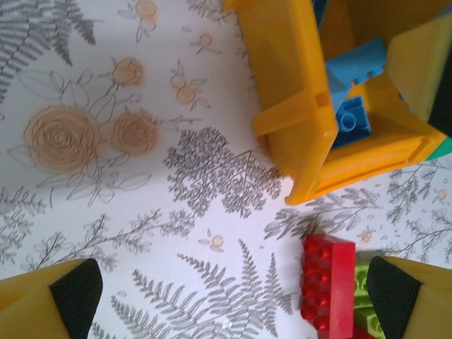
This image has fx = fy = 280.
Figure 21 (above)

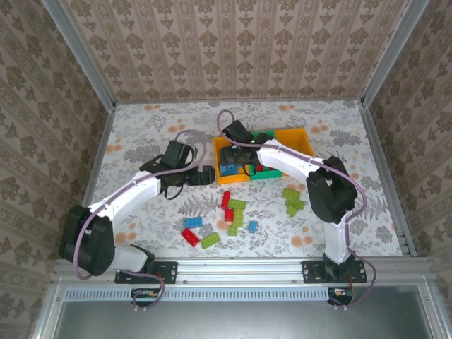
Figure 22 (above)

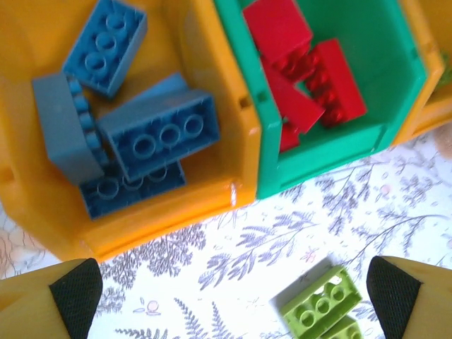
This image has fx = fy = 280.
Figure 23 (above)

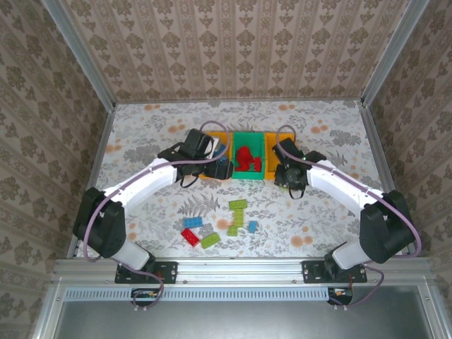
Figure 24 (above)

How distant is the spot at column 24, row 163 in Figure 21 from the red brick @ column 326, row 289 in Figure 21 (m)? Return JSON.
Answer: {"answer_m": 0.203}
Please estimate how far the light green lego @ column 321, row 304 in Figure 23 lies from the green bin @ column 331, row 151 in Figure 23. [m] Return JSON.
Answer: {"answer_m": 0.123}
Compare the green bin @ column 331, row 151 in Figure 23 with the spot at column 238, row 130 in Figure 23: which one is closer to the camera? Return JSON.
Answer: {"answer": "spot at column 238, row 130 in Figure 23"}
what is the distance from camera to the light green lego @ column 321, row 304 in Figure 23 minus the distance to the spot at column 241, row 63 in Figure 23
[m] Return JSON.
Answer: {"answer_m": 0.073}
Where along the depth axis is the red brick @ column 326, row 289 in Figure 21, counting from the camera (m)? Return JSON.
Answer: {"answer_m": 0.183}
